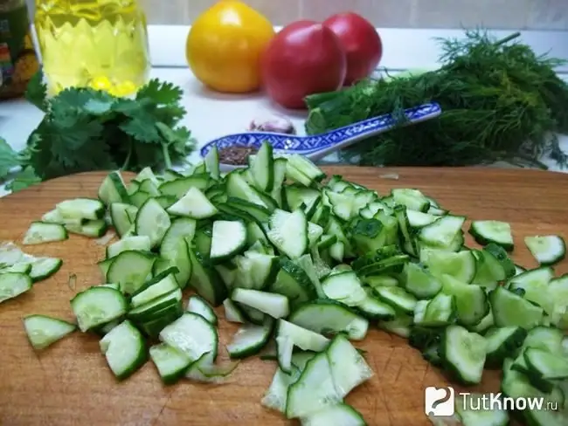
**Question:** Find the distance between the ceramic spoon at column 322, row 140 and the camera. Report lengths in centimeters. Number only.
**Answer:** 59.2

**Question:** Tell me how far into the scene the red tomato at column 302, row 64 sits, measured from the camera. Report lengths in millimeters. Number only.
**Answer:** 644

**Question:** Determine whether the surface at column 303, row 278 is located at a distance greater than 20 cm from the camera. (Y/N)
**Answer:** Y

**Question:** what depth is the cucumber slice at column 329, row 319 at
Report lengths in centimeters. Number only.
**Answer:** 45.1

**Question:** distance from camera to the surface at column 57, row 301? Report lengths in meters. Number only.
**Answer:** 0.474

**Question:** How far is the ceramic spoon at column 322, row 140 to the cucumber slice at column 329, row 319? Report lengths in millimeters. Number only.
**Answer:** 166

